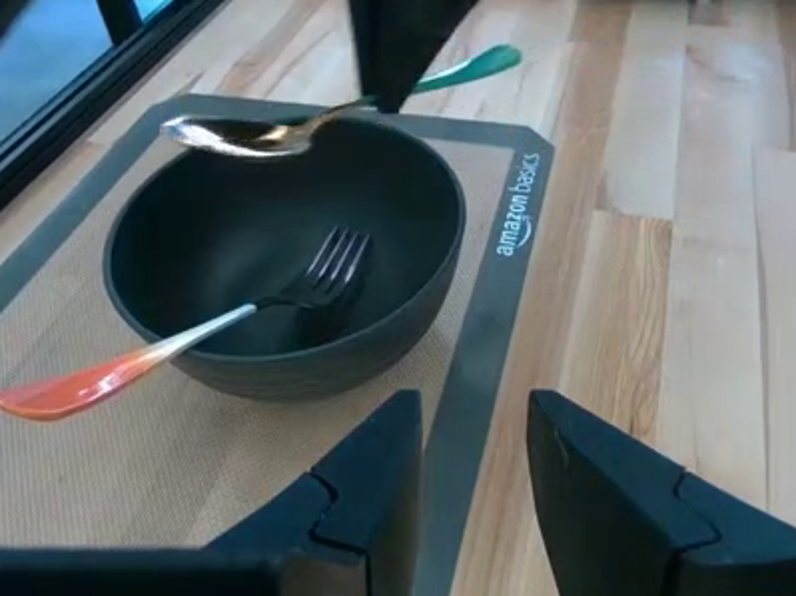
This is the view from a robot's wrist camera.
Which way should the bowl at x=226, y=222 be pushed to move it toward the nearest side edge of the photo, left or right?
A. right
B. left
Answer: B
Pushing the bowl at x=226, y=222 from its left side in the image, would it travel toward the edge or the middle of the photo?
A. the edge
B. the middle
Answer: B
